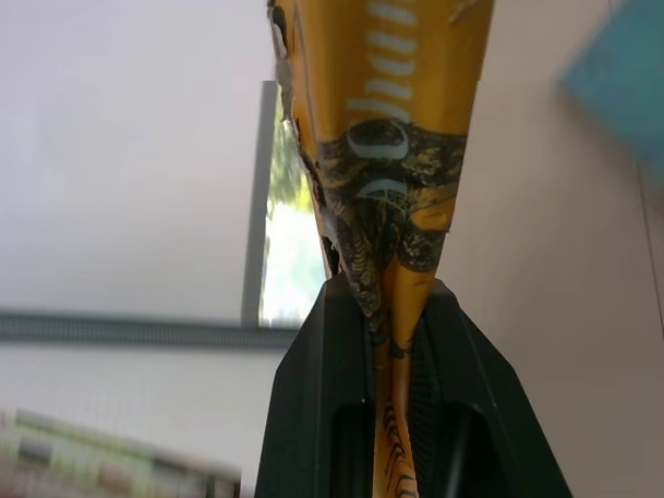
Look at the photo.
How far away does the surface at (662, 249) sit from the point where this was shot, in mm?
235 millimetres
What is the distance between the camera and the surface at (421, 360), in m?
0.066 metres
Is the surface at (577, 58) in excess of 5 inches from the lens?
Yep
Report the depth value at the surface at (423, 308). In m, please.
0.069 metres
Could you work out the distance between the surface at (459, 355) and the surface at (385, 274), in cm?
1.6 centimetres
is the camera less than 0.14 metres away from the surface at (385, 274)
Yep
